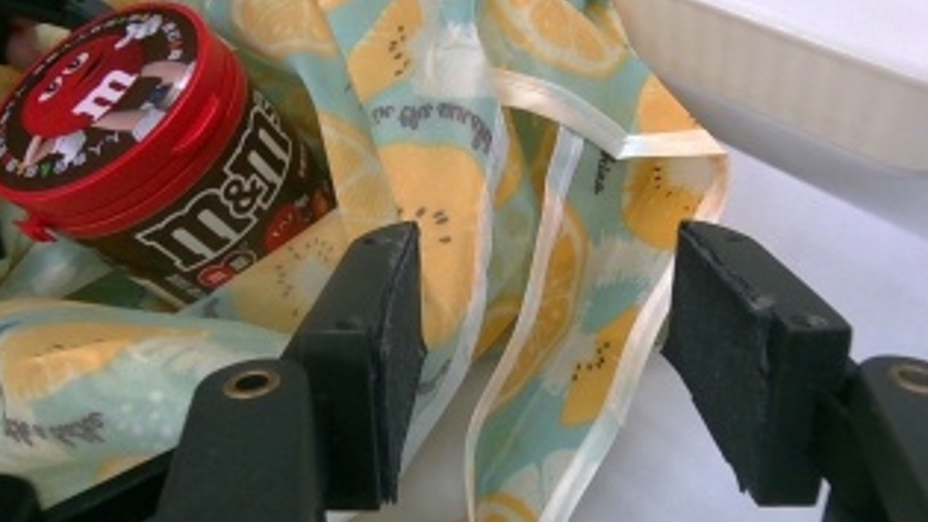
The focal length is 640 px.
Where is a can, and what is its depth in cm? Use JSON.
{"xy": [145, 157], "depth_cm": 14.2}
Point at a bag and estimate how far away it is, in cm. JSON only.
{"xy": [440, 57], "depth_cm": 13.7}
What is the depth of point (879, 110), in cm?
15.6
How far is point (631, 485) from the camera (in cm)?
14.9
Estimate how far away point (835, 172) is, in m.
0.174
